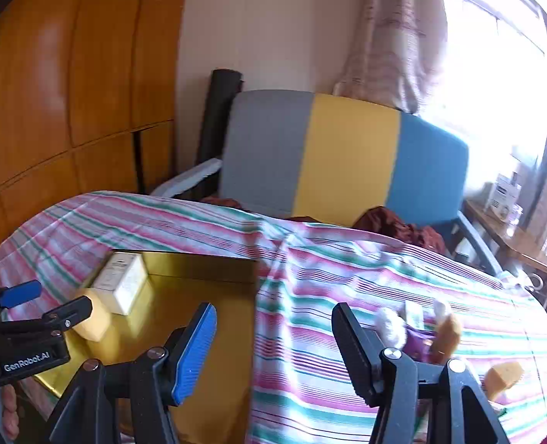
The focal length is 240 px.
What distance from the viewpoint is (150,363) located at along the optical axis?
0.064 m

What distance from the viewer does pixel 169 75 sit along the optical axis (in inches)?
44.69

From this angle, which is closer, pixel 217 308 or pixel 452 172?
pixel 217 308

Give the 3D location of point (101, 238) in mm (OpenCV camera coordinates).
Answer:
(-411, 31, 457)

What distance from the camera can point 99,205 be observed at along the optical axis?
23.60 inches

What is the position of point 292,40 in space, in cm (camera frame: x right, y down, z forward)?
(10.1, -97.5, 98.2)

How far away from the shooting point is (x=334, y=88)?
102.8cm

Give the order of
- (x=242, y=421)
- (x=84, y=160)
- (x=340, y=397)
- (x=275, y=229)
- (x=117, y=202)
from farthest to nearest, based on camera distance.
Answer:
1. (x=84, y=160)
2. (x=117, y=202)
3. (x=275, y=229)
4. (x=340, y=397)
5. (x=242, y=421)

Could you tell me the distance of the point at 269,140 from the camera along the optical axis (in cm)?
99.5

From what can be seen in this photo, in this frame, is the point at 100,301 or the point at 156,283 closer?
the point at 100,301

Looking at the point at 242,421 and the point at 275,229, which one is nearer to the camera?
the point at 242,421

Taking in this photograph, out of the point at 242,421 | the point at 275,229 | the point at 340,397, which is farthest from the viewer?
the point at 275,229

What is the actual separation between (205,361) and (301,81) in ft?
4.117

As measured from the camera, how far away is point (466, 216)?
3.260ft

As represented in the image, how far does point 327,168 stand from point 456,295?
0.699 metres

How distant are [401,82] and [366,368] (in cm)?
110.3

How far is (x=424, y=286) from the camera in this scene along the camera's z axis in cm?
41.4

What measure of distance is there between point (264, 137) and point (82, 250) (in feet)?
2.725

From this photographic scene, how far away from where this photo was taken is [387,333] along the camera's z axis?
0.278 meters

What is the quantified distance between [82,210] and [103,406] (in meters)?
0.773

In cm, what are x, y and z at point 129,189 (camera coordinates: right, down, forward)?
(-78.0, -19.2, 111.3)

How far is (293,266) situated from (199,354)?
0.363m

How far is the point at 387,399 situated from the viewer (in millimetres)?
49
